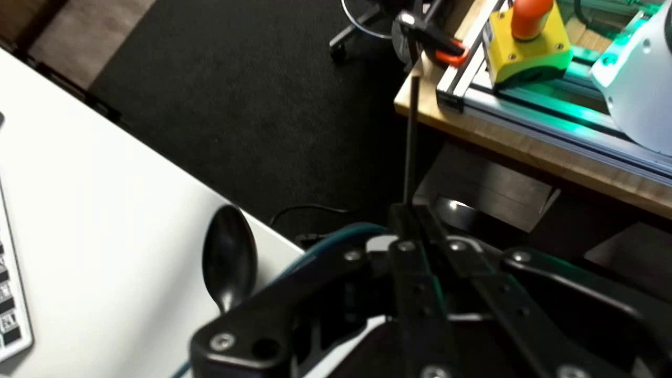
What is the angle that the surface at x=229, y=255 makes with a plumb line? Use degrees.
73°

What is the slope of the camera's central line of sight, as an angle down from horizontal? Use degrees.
65°

